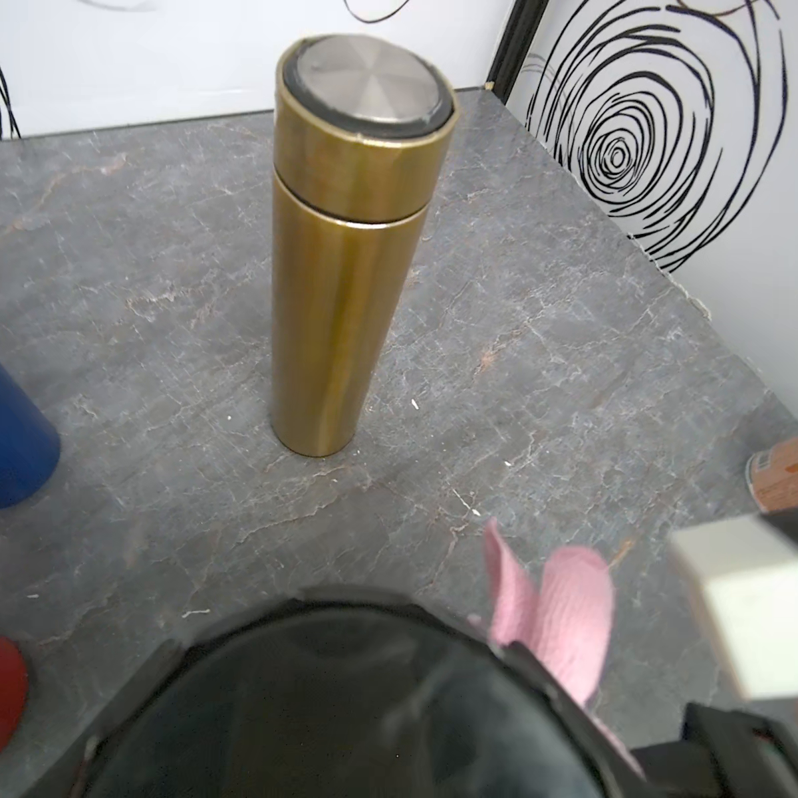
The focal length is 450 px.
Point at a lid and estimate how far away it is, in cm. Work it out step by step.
Pixel: (354, 78)
Edge pixels: (292, 56), (448, 119)
Size in the image = sqrt((448 - 292)**2 + (119 - 56)**2) = 168 px
Actual size ~ 5.5 cm
Depth = focal length * actual size / size in the image = 450 * 5.5 / 168 = 14.7 cm
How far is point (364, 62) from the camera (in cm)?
15.2
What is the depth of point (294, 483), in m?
0.310
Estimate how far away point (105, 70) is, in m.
0.459
